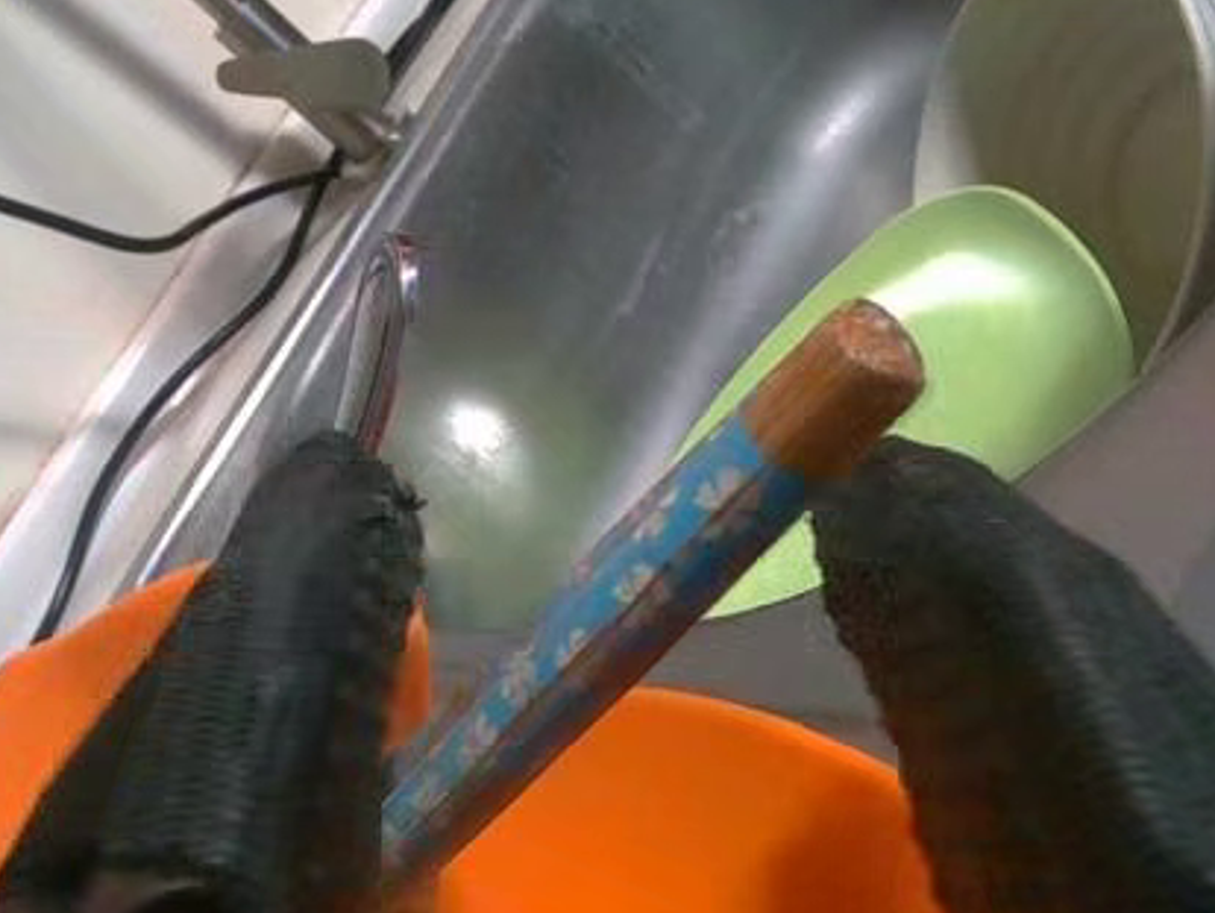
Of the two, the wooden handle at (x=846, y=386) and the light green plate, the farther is the light green plate.
